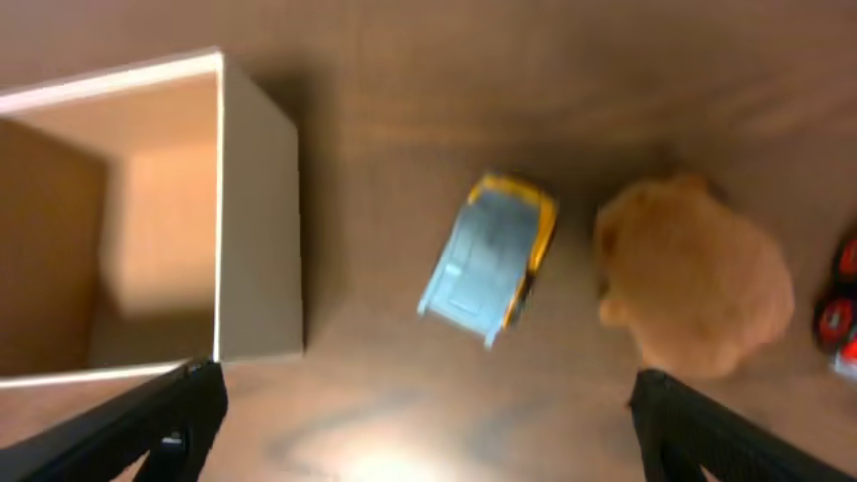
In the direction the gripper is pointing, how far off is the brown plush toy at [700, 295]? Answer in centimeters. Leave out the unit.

11.0

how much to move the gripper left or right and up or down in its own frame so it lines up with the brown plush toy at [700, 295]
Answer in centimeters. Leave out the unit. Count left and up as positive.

(-13.4, -4.1)

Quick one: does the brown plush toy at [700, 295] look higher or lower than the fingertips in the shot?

higher

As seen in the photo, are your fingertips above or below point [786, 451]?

above

